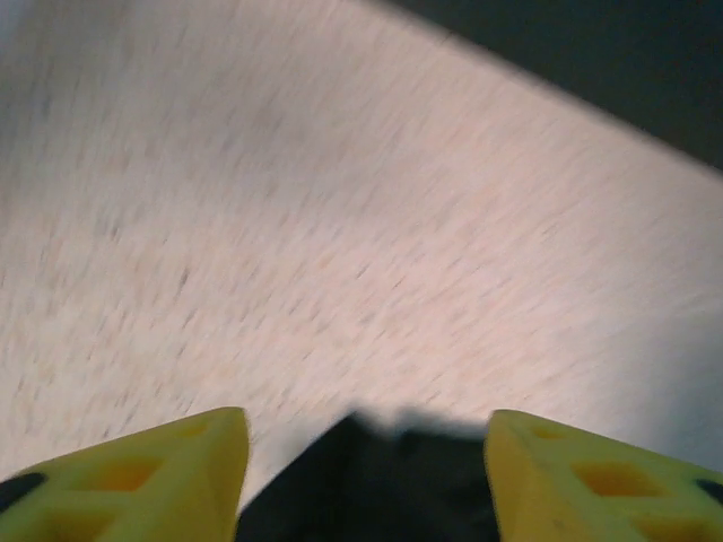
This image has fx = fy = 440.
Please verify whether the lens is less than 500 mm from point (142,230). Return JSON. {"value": true}
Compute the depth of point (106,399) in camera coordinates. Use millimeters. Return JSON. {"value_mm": 183}
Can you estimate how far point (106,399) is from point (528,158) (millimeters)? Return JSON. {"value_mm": 304}
